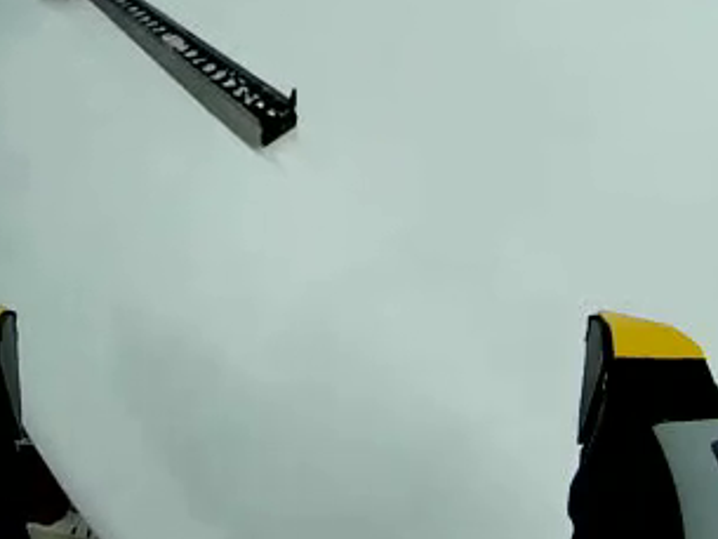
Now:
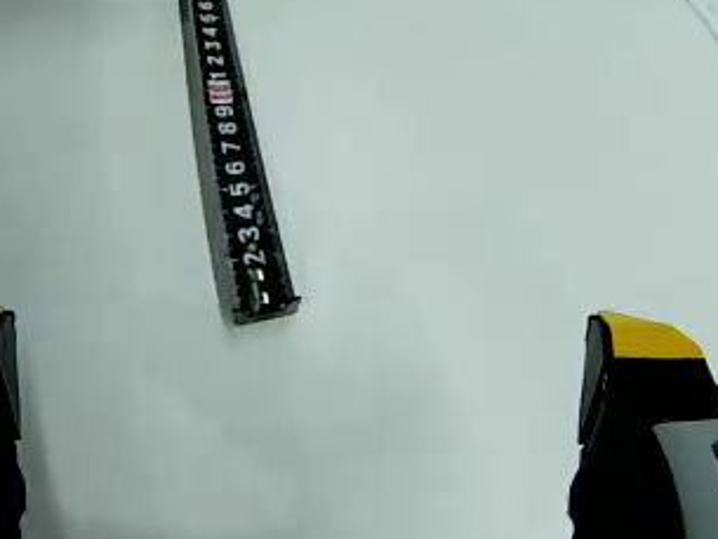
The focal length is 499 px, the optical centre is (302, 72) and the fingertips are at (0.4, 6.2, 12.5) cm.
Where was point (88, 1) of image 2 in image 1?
[26, 51]
